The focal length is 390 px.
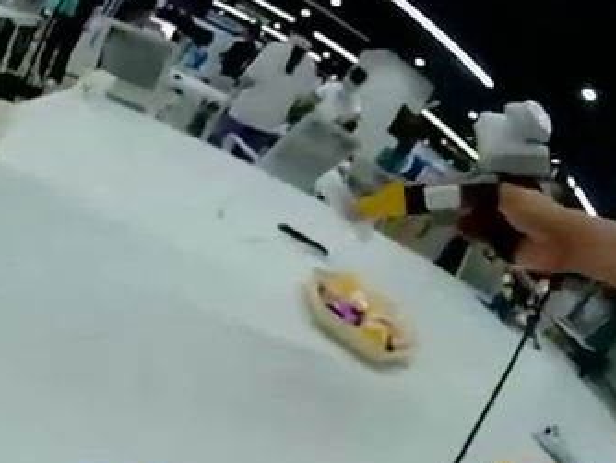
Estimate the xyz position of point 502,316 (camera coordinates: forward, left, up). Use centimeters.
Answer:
(152.5, -85.0, -34.8)

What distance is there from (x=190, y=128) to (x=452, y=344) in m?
2.572

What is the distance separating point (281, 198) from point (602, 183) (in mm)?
4925

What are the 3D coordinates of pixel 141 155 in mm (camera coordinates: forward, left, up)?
(756, 346, 167)

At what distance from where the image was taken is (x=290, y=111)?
9.010 ft

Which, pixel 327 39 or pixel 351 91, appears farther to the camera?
pixel 327 39

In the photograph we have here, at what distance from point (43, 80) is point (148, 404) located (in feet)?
14.435

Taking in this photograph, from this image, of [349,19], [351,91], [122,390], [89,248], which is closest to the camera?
[122,390]

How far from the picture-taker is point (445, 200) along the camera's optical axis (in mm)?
331

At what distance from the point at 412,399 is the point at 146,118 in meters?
1.030

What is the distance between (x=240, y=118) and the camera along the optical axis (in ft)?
8.093

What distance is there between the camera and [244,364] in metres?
0.375

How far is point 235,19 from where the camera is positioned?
17.832 ft

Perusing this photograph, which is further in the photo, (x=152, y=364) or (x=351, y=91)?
(x=351, y=91)

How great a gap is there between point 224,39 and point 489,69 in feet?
11.986

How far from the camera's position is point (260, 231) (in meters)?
0.740

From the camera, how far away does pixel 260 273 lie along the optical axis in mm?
580

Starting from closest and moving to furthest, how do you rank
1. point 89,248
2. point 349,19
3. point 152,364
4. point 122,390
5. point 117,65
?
point 122,390 < point 152,364 < point 89,248 < point 117,65 < point 349,19

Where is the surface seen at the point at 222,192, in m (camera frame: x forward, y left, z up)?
(0.827, 0.183, 0.086)

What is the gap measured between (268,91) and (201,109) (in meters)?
0.673

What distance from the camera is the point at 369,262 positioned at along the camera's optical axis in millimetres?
1001

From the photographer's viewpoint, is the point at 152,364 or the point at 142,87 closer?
the point at 152,364

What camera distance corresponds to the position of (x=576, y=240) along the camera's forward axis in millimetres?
282
